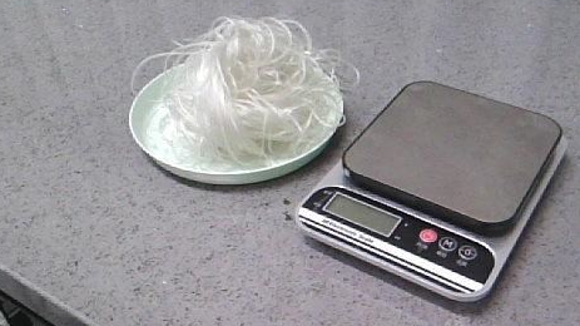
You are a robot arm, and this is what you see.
> Is the measured width of the scale seen at (x=431, y=196) above 0.06 m?
Yes
> For moving the scale seen at (x=431, y=196) to the plate seen at (x=148, y=110), state the direction in the image: up or down.
Up
> I'm trying to figure out the layout here. Is the scale seen at (x=431, y=196) on the left or the right of the plate seen at (x=148, y=110) in the photo?
Right
